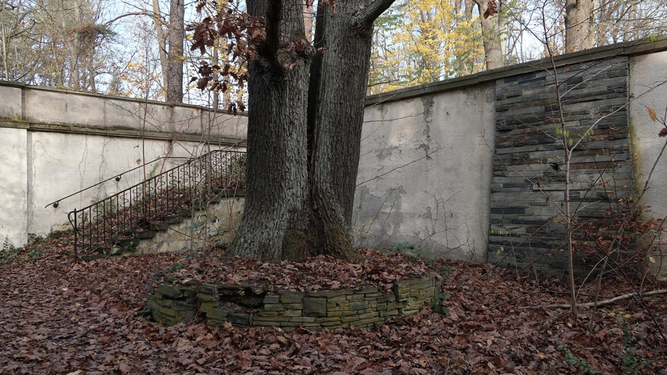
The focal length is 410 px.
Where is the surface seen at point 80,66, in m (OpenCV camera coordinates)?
(-10.49, -5.02, 17.08)

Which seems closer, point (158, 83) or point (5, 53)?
point (5, 53)

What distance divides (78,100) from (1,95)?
1.39 meters

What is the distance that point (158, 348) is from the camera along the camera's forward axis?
369cm

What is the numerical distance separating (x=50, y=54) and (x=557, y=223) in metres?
18.6

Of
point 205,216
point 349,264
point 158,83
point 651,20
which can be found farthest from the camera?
point 158,83

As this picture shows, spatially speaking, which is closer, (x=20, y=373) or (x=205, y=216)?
(x=20, y=373)

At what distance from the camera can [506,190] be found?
6.36 metres

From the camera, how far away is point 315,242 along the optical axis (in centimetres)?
488

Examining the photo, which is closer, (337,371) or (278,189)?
(337,371)

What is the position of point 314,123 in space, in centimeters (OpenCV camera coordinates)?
(-23, -80, 514)

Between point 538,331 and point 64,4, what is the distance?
66.6 ft

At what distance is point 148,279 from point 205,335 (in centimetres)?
263

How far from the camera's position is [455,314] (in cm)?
452

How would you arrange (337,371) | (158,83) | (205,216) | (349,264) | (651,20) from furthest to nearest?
(158,83)
(651,20)
(205,216)
(349,264)
(337,371)

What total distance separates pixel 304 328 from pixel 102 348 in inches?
73.0

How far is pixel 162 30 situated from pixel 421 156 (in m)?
12.3

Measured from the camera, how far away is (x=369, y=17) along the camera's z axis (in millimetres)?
4992

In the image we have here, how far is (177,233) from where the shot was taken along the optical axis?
8.87 m

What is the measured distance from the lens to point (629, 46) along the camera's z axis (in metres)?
5.29

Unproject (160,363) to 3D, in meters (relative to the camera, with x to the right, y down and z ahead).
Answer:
(-1.43, 1.45, 3.40)

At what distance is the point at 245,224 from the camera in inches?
196

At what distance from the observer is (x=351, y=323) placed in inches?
159
